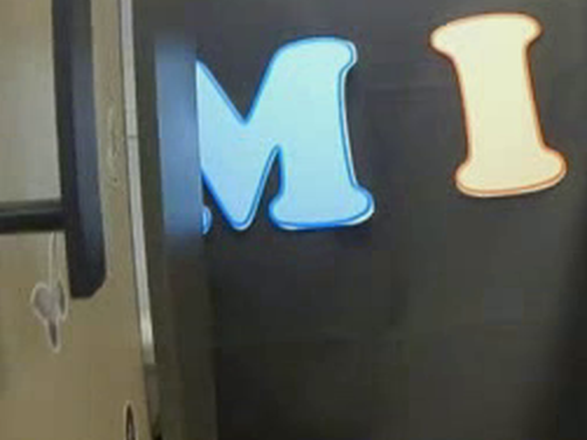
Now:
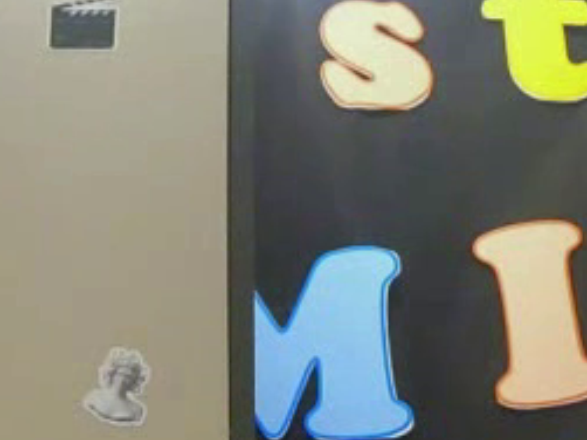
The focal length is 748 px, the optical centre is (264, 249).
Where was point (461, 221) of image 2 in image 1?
[419, 14]
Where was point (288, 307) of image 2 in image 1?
[250, 99]
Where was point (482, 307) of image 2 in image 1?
[441, 96]
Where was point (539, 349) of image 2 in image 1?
[498, 138]
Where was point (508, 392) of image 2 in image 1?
[468, 179]
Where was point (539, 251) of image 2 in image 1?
[497, 42]
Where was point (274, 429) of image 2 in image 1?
[241, 219]
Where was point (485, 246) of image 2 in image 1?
[443, 38]
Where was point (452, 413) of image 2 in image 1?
[412, 199]
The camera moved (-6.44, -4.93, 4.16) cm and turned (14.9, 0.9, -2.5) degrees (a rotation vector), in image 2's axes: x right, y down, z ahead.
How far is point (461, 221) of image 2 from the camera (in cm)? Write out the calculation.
In image 1: (419, 14)
Lens distortion: too large to triangulate
Depth by eye: about 105.0 cm
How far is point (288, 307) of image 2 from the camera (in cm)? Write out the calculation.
In image 1: (250, 99)
Lens distortion: too large to triangulate
Depth by eye: about 102.4 cm
